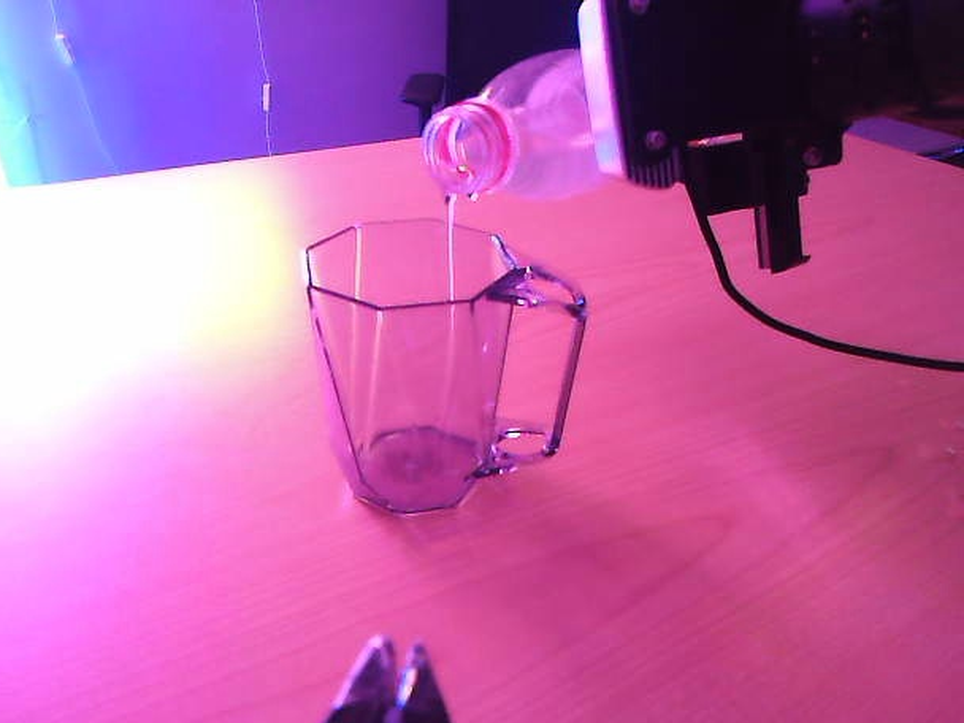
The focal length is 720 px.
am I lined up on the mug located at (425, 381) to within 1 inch no
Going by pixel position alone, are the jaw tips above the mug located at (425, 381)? No.
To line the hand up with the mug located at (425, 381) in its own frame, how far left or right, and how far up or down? You'd move 0.9 centimeters left and 4.8 centimeters down.
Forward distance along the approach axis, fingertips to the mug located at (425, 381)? 16.7 centimeters more.
